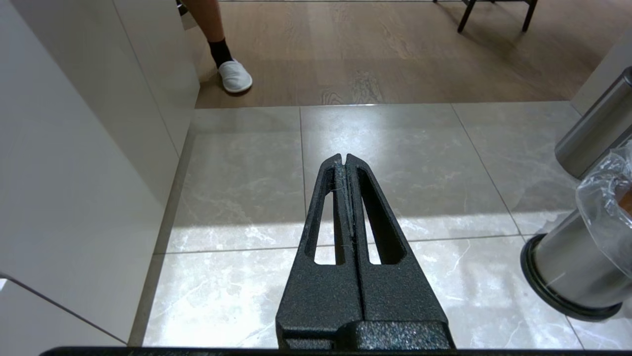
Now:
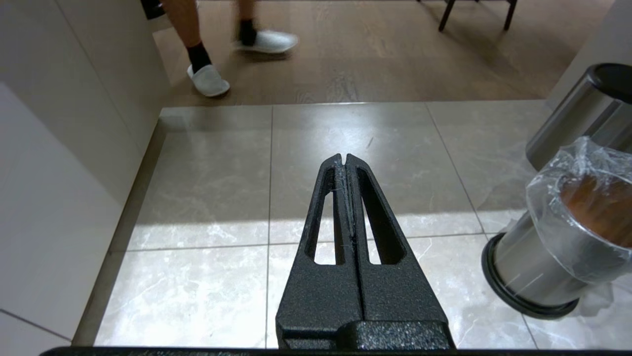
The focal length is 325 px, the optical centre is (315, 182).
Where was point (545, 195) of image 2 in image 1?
[600, 197]
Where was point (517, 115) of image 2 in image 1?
[543, 117]
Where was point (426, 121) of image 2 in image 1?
[454, 123]
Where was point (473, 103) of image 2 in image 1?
[498, 104]
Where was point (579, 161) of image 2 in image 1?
[630, 163]
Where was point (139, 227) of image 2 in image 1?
[177, 229]
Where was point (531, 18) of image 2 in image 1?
[548, 19]
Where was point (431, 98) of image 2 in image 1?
[456, 100]
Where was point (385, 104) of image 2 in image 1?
[411, 105]
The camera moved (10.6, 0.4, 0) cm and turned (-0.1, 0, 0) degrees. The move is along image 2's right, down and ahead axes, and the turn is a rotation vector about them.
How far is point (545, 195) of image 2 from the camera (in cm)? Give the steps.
Match in image 1: (600, 197)
Lens distortion: small
Corrected for the turn = (600, 197) rotated by (0.1, 0, 0) degrees = (600, 196)
Disparity in x = 600 − 545 = 55 px
Pixels from centre = 600 − 315 = 285 px
Depth = (focal length × move right − pixels from centre × move ahead) ÷ disparity = (325 × 10.6 − 285 × 0) ÷ 55 = (3445 − 0) ÷ 55 = 3445 ÷ 55 = 62.6 cm
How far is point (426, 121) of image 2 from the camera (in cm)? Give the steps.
Match in image 1: (454, 123)
Lens distortion: small
Corrected for the turn = (454, 123) rotated by (0.1, 0, 0) degrees = (454, 122)
Disparity in x = 454 − 426 = 28 px
Pixels from centre = 454 − 315 = 139 px
Depth = (focal length × move right − pixels from centre × move ahead) ÷ disparity = (325 × 10.6 − 139 × 0) ÷ 28 = (3445 − 0) ÷ 28 = 3445 ÷ 28 = 123.0 cm
